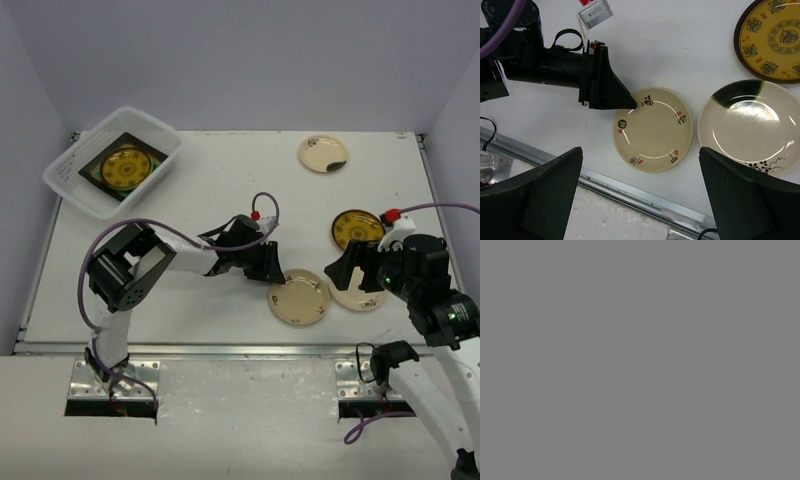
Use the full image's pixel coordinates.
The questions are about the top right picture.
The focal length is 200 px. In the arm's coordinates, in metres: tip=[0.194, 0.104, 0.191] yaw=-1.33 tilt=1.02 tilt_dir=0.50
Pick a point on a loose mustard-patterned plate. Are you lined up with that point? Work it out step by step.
Loose mustard-patterned plate: pixel (775, 40)
Where the gripper would land if lowered straight down: (685, 148)
Error right in the picture ≈ 0.142 m
Error up in the picture ≈ 0.164 m
Picture right, in the arm's axes = (cos(yaw), sin(yaw)) = (cos(-1.33), sin(-1.33)) = (0.238, -0.971)
Picture up, in the arm's axes = (-sin(yaw), cos(yaw)) = (0.971, 0.238)
Move = error right * picture right + error up * picture up = 0.142 * (0.238, -0.971) + 0.164 * (0.971, 0.238) = (0.193, -0.099) m
Goal = tip + move = (0.194, 0.104) + (0.193, -0.099) = (0.387, 0.005) m
Distance to move = sqrt(0.193^2 + (-0.099)^2) = 0.217 m
Lined up (within 0.02 m)? 0.217 >= 0.02, so no
